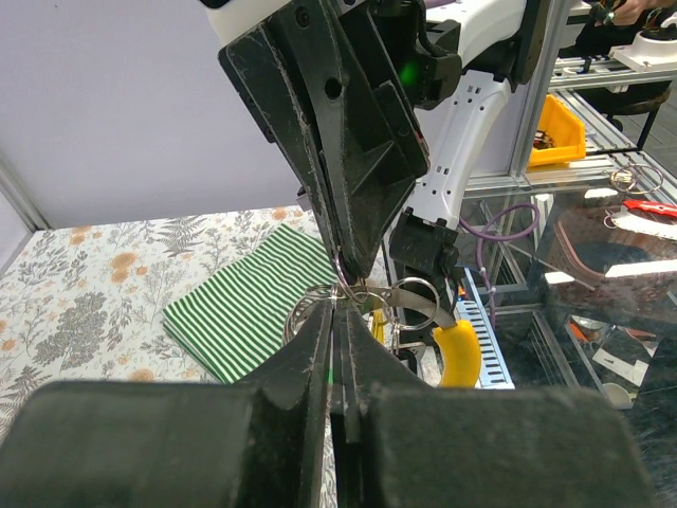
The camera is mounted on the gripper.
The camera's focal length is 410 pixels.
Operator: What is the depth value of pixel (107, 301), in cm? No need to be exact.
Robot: 69 cm
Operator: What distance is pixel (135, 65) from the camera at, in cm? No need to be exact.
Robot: 69 cm
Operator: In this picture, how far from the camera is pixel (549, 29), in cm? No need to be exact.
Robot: 66 cm
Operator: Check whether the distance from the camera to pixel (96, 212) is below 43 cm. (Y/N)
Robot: N
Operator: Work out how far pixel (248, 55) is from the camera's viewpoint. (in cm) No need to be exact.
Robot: 18 cm
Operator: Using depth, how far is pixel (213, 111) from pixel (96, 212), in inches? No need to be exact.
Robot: 14 in
